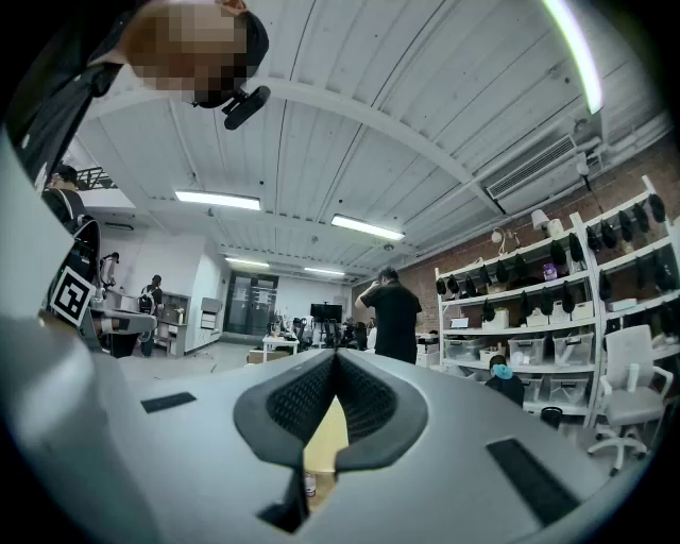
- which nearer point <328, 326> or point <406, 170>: point <406, 170>
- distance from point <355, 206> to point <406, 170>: 96 centimetres
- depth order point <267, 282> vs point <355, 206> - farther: point <267, 282>
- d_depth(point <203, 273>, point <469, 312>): 114 centimetres
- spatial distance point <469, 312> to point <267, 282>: 569 centimetres
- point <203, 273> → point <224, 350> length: 210 centimetres
